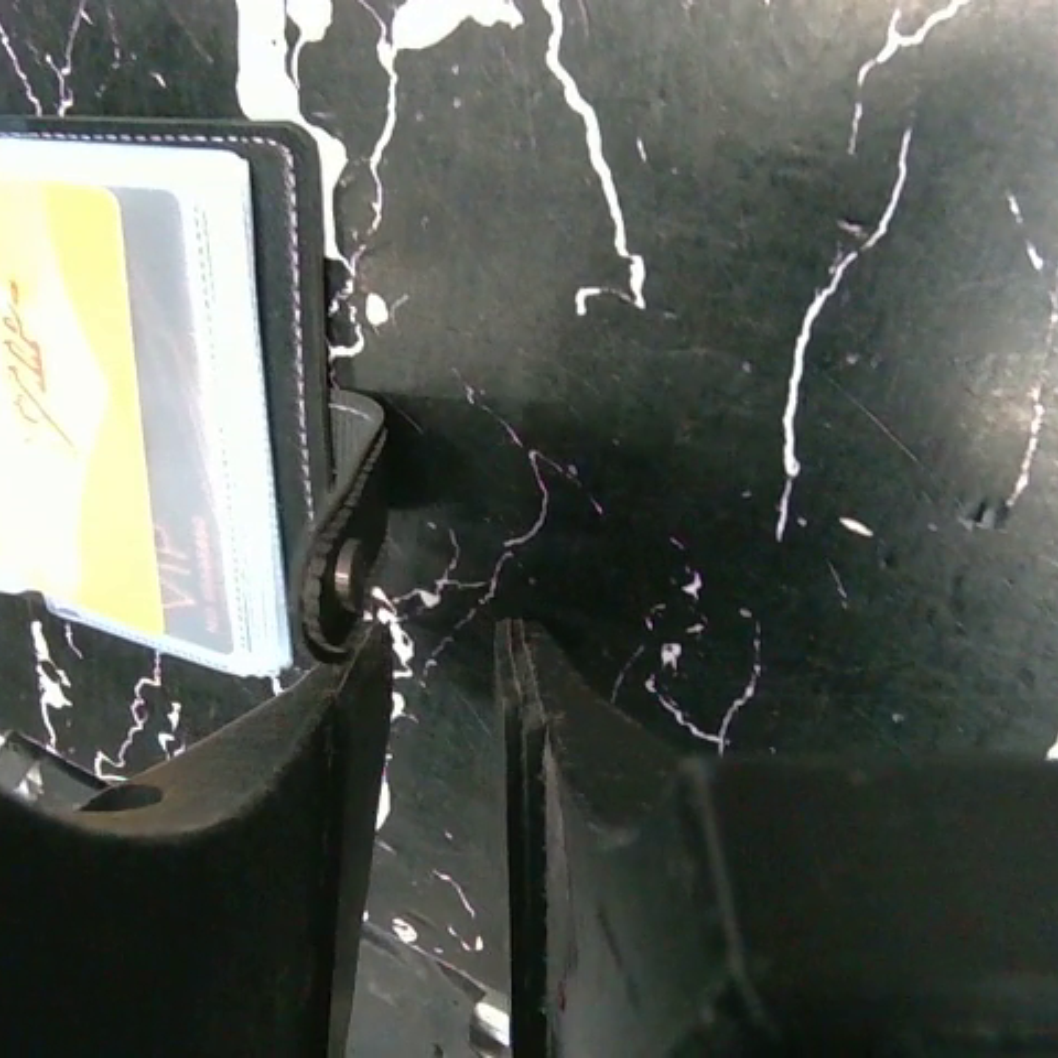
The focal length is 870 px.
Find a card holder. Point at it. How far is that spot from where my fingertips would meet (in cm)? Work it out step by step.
Where the fingertips would meet: pixel (441, 635), depth ≈ 14.9 cm
Card holder: pixel (225, 285), depth ≈ 13.7 cm
Forward = object depth − fingertip depth = 13.7 − 14.9 = -1.2 cm
Right of the fingertips ≈ -3.3 cm
Down from the fingertips ≈ -5.7 cm
Straight-line distance = √(forward² + right² + down²) = √((-1.2)² + (-3.3)² + (-5.7)²) = 6.7 cm
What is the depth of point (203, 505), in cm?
15.6
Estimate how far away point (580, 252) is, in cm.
12.1
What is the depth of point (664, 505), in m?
0.131
